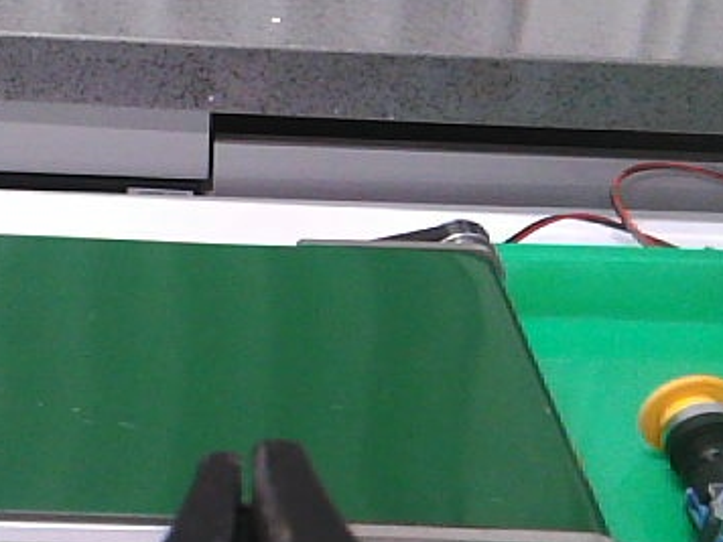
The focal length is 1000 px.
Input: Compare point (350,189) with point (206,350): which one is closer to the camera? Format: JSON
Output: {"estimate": "point (206,350)"}
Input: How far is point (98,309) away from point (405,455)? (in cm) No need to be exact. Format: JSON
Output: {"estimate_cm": 12}
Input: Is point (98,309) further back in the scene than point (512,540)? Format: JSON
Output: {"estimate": true}
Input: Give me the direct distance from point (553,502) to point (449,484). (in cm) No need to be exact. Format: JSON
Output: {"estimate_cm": 3}
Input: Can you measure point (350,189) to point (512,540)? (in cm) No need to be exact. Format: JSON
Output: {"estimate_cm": 35}
